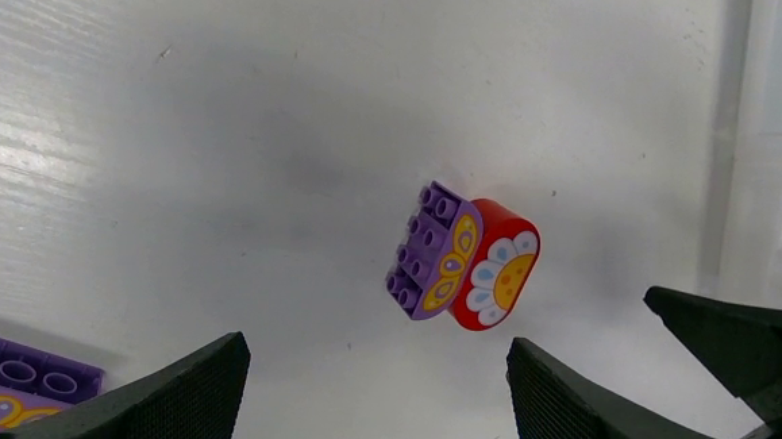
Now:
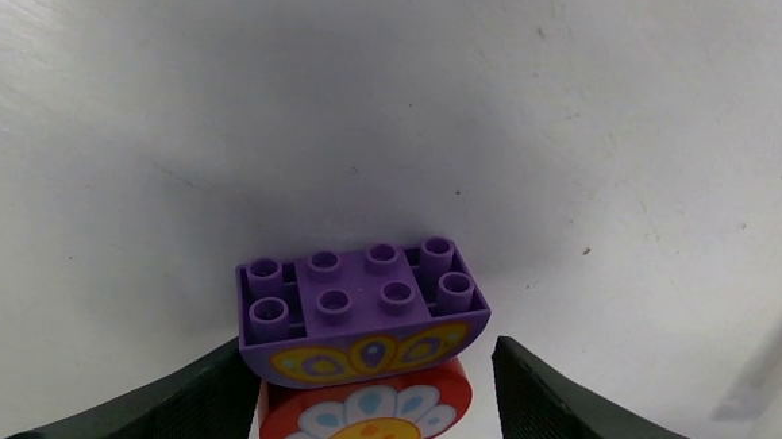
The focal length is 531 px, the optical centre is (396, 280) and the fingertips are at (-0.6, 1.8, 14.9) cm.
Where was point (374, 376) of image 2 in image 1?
[467, 267]
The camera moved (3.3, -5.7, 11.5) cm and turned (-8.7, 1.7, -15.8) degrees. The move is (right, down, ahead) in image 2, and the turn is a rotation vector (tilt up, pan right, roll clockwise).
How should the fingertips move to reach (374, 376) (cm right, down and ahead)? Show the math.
Match in image 1: (467, 267)
Lens distortion: small
With the camera's turn undone = (467, 267) rotated by (8.7, -1.7, 15.8) degrees = (464, 205)
Parallax in y = 205 − 376 = -171 px
Pixels from centre = 205 − 280 = -75 px
Depth = (focal length × move down − pixels from centre × move ahead) ÷ parallax = (531 × (-5.7) − (-75) × 11.5) ÷ (-171) = (-3026.7 − (-862.5)) ÷ (-171) = -2164.2 ÷ (-171) = 12.7 cm
Right of the camera = (x − centre x) × depth ÷ focal length = (374 − 396) × 12.7 ÷ 531 = -0.5 cm
Down from the camera = (y − centre y) × depth ÷ focal length = (376 − 280) × 12.7 ÷ 531 = 2.3 cm
Offset = (right, down, depth) − fingertips = (-0.5, 2.3, 12.7) − (-0.6, 1.8, 14.9) = (0.1, 0.5, -2.2) cm
Between the fingers? maybe
